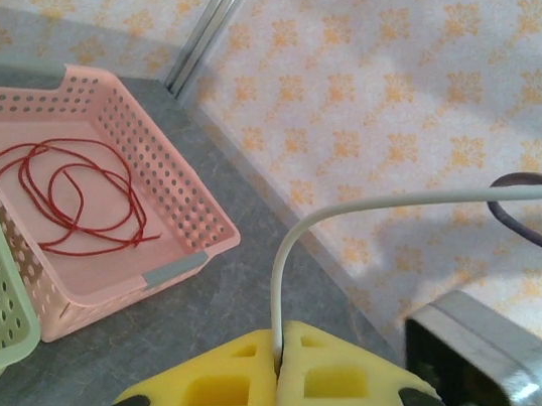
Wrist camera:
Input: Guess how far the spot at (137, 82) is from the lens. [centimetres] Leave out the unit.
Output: 71.5
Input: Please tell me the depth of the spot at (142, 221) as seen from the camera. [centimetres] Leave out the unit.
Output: 48.7
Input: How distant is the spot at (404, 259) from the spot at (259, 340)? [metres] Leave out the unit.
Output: 0.627
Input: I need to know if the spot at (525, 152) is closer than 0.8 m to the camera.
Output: Yep.
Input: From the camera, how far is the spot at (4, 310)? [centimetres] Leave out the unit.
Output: 28.1
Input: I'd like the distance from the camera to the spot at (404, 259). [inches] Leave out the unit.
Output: 26.1
